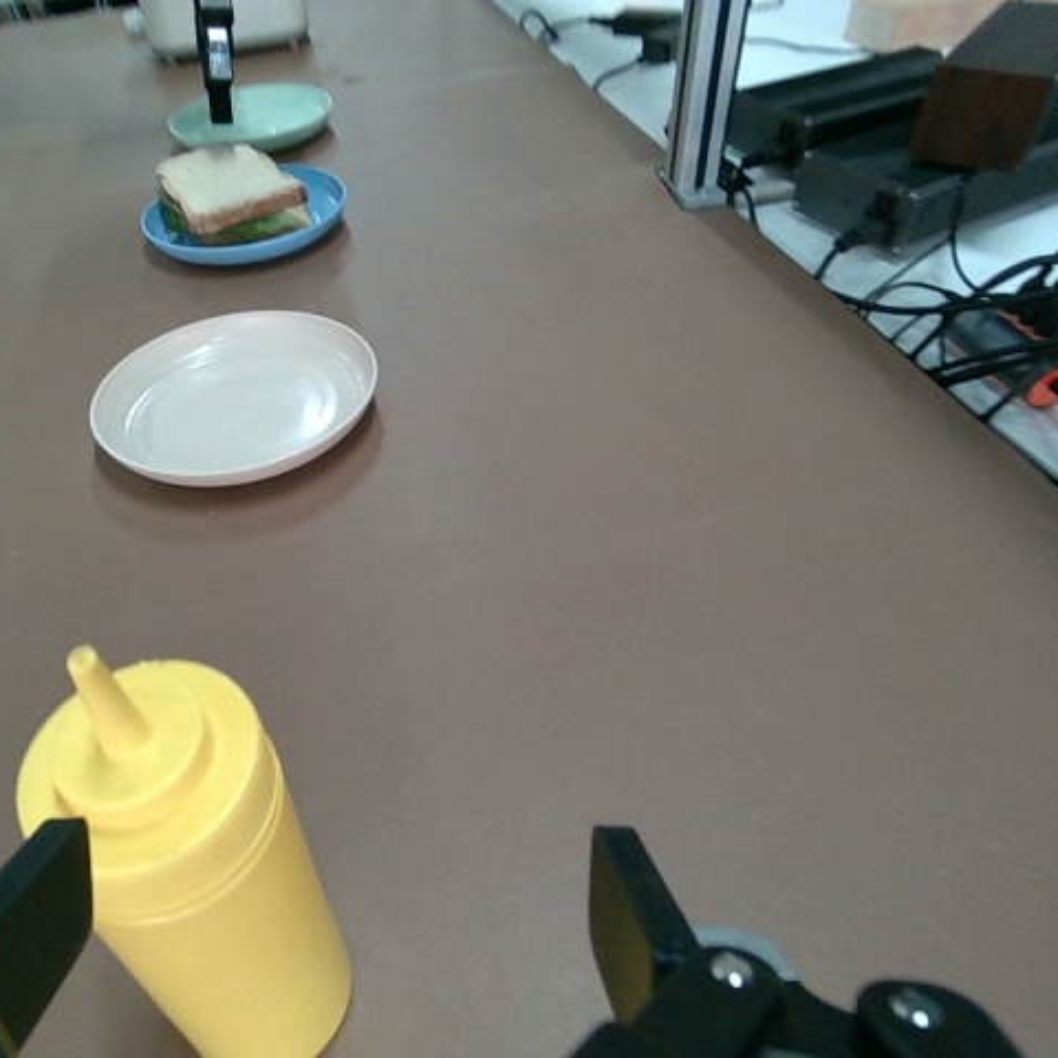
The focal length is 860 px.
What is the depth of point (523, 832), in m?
0.358
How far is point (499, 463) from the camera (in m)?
0.537
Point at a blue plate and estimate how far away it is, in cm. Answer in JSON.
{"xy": [322, 186], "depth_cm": 85.4}
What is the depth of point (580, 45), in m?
1.218
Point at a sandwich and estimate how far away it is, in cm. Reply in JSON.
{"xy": [225, 197], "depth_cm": 77.7}
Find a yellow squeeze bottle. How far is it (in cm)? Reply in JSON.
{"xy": [210, 902], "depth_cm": 20.7}
